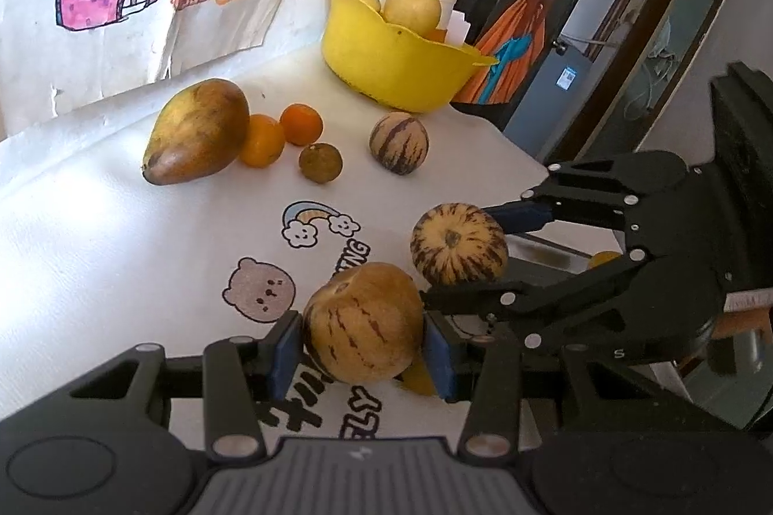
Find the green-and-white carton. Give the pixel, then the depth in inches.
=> I don't see any green-and-white carton in this image.
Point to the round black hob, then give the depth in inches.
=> I don't see any round black hob in this image.
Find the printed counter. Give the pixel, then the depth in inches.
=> [69, 256], 6.0 in
